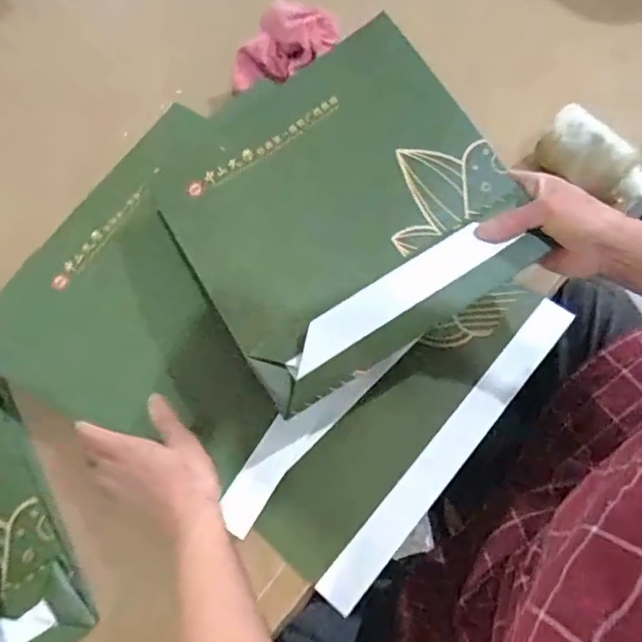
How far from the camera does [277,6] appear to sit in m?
0.676

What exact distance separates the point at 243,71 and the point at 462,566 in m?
0.612

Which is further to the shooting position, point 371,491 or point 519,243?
point 371,491

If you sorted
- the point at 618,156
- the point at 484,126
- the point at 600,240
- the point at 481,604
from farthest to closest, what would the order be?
the point at 484,126 → the point at 618,156 → the point at 481,604 → the point at 600,240

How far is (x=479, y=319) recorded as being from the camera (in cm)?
52.3

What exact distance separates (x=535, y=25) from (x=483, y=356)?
0.493 metres

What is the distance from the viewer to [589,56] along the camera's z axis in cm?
71.5

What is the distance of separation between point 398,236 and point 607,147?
24.5 centimetres

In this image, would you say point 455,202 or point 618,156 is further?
point 618,156

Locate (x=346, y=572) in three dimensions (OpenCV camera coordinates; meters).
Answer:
(0.021, 0.196, 0.438)

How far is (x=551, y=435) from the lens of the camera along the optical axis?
0.547 m

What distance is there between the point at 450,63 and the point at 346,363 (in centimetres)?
59.7

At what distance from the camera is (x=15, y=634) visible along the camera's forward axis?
0.414 meters

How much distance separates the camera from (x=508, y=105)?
83.9cm

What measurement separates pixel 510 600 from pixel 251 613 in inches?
7.64

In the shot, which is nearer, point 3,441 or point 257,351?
point 257,351

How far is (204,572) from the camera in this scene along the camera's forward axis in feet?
1.216

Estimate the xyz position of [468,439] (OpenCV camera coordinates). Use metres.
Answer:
(0.127, 0.101, 0.473)

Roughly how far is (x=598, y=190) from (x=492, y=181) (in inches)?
6.46

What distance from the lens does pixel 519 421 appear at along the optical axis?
564mm

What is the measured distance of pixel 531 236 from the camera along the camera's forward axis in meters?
0.439

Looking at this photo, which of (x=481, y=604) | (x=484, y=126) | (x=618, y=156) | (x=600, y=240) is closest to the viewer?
(x=600, y=240)

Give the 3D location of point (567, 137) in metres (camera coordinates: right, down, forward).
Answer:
(0.246, -0.183, 0.545)
